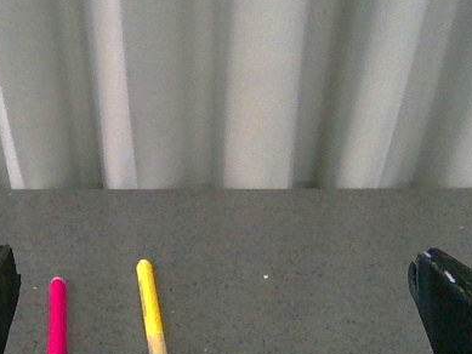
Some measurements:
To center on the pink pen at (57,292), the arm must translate left.
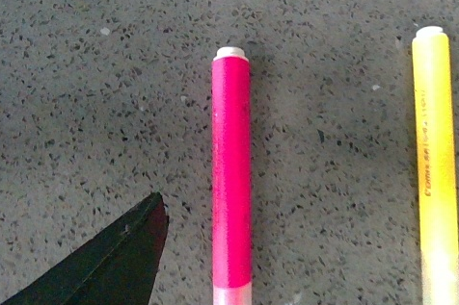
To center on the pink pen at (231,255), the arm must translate left.
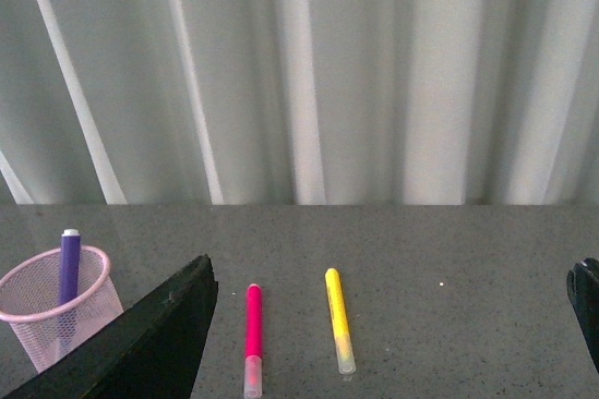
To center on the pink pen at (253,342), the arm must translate left.
